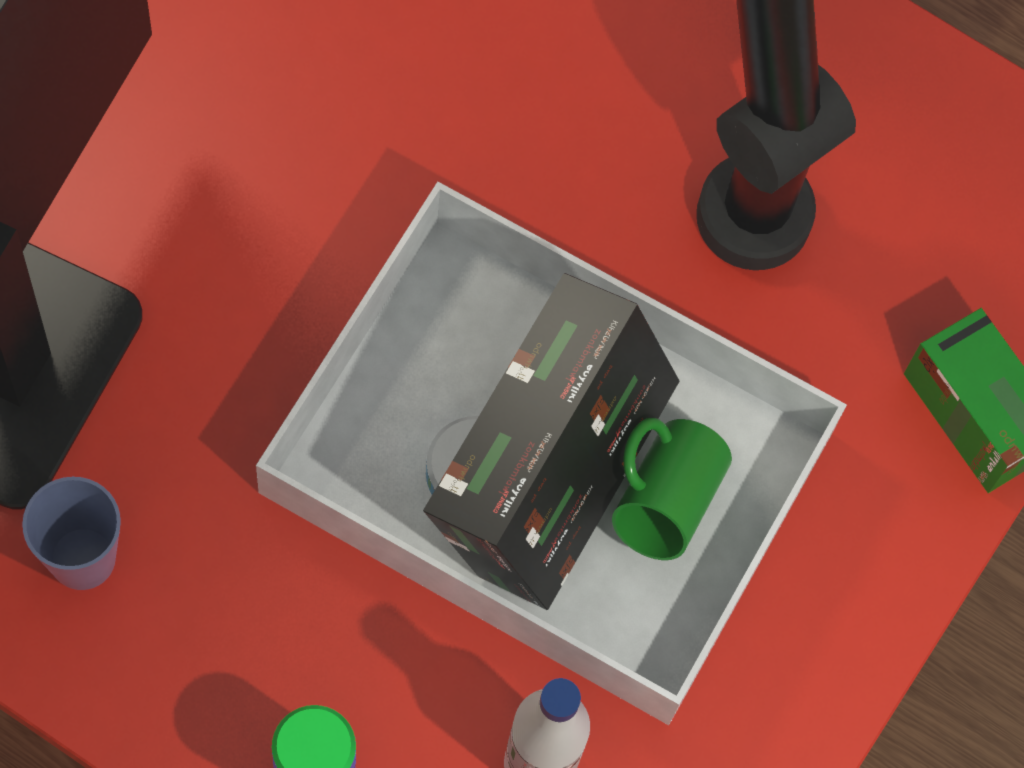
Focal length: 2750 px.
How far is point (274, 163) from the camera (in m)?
2.46
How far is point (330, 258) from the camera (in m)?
2.43
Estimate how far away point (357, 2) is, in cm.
251.6
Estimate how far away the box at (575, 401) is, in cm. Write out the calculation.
Real span ≈ 26.8 cm
Opposite edges: (477, 574), (633, 302)
Apparent span = √((633 - 477)² + (574 - 302)²) = 314 px
Depth = focal length × real span / apparent span = 2750 × 26.8 / 314 = 234.7 cm
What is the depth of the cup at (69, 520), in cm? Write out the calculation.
Real span ≈ 8.9 cm
Opposite edges: (40, 489), (113, 568)
Apparent span = √((113 - 40)² + (568 - 489)²) = 108 px
Depth = focal length × real span / apparent span = 2750 × 8.9 / 108 = 226.6 cm
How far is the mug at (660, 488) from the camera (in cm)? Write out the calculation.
Real span ≈ 12.0 cm
Opposite edges: (631, 548), (694, 421)
Apparent span = √((694 - 631)² + (548 - 421)²) = 142 px
Depth = focal length × real span / apparent span = 2750 × 12.0 / 142 = 232.4 cm
